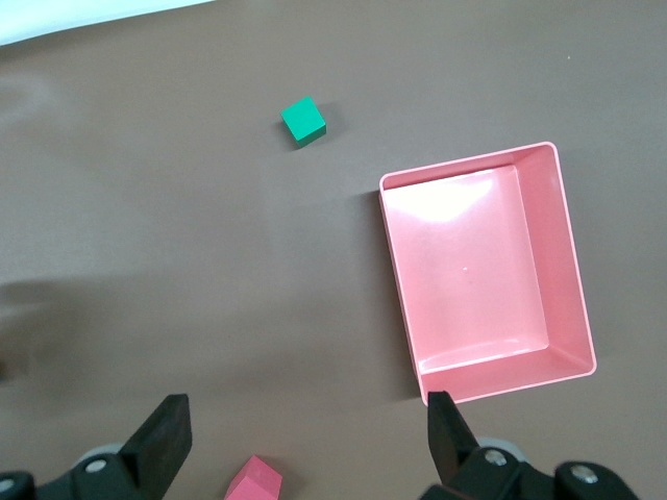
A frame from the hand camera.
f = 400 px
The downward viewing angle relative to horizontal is 89°.
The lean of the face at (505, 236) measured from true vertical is 90°.
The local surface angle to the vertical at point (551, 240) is 6°.
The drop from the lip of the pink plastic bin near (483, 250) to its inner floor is 90 mm.
